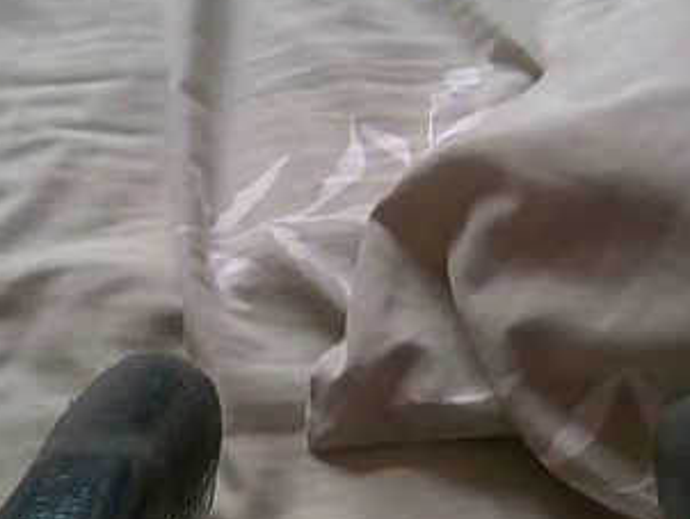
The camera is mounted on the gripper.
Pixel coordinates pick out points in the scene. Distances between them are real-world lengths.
The direct distance between the spot at pixel (x=58, y=394) and the spot at pixel (x=300, y=328) works out to 0.100 m.
The direct distance between the spot at pixel (x=85, y=314) and the spot at pixel (x=560, y=334) works out to 0.194 m.
From the viewpoint of this photo, the spot at pixel (x=58, y=394) is 0.366 m away.
Of the pair the spot at pixel (x=177, y=42) and the spot at pixel (x=300, y=328), the one farther out is the spot at pixel (x=177, y=42).
In camera coordinates, the spot at pixel (x=85, y=314) has a depth of 0.382 m.
In camera coordinates, the spot at pixel (x=455, y=145) has a depth of 0.325 m.
